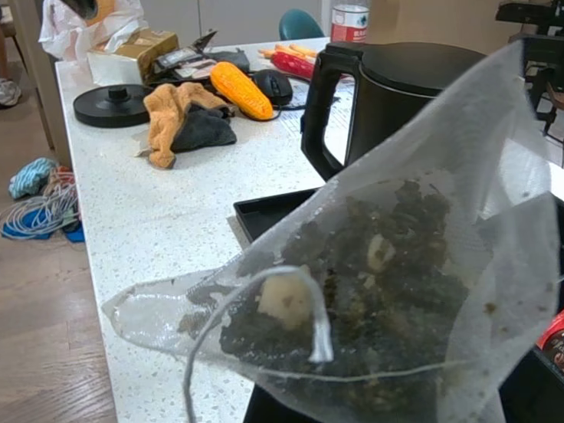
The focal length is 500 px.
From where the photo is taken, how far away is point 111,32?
918mm

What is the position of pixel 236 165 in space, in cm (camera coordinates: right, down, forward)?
(-6.5, -6.6, 72.6)

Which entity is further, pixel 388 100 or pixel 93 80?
pixel 93 80

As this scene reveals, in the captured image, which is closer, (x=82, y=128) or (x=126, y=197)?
(x=126, y=197)

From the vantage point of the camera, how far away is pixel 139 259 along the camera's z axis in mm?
548

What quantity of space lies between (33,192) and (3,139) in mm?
780

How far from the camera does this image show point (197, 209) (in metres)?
0.630

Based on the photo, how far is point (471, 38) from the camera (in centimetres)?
322.2

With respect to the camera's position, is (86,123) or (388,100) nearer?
(388,100)

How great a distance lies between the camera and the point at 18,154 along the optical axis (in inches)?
108.49

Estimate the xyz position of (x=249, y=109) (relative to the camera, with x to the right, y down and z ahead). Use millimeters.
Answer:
(-55, -176, 879)

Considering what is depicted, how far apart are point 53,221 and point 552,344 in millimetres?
2130

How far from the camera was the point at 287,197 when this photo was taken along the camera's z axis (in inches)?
24.12

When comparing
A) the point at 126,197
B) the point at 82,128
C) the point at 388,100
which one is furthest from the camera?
the point at 82,128

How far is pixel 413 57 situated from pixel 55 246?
1.917m

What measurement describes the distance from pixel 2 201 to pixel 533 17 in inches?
90.69

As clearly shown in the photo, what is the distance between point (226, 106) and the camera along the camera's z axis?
0.850 meters

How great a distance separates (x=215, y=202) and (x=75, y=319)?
1277 mm

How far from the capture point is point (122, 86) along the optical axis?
890 mm

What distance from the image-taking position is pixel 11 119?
3177 mm

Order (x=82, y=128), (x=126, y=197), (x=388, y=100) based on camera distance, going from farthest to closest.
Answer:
(x=82, y=128)
(x=126, y=197)
(x=388, y=100)

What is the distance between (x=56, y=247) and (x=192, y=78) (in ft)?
4.622

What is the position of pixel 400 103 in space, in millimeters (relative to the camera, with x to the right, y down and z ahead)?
(95, -85, 397)
